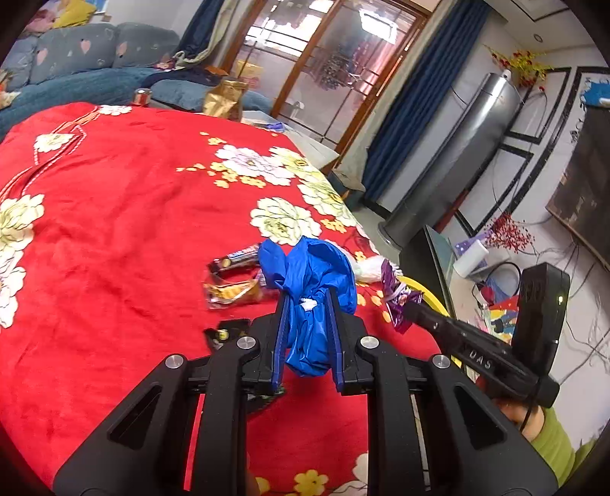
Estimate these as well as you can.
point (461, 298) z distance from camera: 806 mm.
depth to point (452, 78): 1324 mm.
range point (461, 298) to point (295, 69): 2345 mm.
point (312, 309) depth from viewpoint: 112 mm.
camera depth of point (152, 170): 275 mm.
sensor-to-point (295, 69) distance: 1871 mm.
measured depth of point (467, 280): 989 mm.
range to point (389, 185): 2084 mm.
